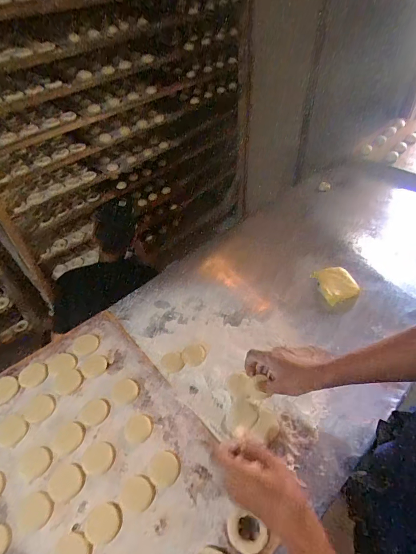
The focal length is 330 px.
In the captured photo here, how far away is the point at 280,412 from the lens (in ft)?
2.13

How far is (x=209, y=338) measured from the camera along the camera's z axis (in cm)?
76.5

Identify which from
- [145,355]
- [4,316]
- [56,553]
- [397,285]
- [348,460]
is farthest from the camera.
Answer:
[4,316]

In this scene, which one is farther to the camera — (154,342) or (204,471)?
(154,342)

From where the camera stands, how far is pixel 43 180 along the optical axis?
1314mm

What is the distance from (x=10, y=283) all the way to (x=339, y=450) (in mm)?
1413

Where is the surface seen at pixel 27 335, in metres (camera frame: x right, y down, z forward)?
(-0.885, 0.287, 1.607)

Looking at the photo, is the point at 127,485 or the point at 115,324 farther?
the point at 115,324

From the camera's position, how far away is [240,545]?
1.643 ft

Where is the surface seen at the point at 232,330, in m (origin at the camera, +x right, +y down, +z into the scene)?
(0.059, 0.127, 0.780)

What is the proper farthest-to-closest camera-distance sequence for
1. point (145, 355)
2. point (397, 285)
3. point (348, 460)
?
point (397, 285) → point (145, 355) → point (348, 460)

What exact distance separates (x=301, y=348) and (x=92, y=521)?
517 mm

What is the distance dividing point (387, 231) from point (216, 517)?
914 mm

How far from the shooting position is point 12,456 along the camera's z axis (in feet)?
1.98

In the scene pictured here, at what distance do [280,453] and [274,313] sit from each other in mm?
317

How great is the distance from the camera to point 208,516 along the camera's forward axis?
0.54m

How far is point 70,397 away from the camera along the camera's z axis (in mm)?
679

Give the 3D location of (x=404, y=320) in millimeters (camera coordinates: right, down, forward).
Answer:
(479, 106, 799)

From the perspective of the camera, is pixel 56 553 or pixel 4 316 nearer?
pixel 56 553

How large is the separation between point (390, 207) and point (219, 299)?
672mm

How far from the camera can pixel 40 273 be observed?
1.49m

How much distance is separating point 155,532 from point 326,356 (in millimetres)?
471

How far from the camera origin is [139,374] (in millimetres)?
712
